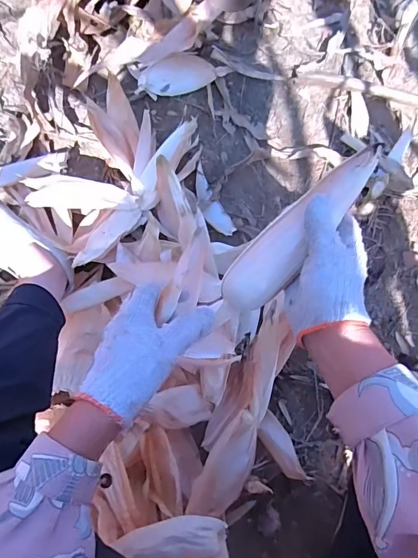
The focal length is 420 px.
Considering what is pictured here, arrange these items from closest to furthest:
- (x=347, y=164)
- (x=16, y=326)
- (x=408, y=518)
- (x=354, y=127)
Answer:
(x=408, y=518) < (x=347, y=164) < (x=16, y=326) < (x=354, y=127)

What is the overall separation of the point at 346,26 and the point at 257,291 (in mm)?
821

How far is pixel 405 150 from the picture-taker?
0.874m

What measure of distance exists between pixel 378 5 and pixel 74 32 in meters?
0.743

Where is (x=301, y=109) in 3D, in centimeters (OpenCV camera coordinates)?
(20.6, -37.9, 93.2)

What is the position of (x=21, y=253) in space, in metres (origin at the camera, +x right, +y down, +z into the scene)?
(-0.297, -0.040, 0.657)

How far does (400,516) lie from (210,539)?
377mm

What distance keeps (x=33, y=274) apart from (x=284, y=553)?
23.52 inches

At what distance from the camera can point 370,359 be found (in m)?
0.328

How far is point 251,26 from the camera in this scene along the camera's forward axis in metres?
0.978

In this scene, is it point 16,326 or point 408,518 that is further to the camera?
point 16,326

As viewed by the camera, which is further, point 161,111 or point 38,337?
point 161,111

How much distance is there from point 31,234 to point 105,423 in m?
0.415

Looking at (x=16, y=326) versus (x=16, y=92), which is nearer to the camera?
(x=16, y=326)

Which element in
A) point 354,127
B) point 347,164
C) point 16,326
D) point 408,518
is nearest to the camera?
point 408,518

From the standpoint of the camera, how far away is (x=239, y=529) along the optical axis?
2.328 feet

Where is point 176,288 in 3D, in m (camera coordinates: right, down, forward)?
(-0.031, 0.009, 0.396)

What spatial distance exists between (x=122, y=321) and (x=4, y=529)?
175 mm

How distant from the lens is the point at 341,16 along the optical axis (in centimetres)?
93.9

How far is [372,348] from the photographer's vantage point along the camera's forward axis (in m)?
0.332

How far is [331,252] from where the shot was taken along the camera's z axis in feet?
1.151

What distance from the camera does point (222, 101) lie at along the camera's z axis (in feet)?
3.035

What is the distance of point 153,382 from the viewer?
0.353 metres
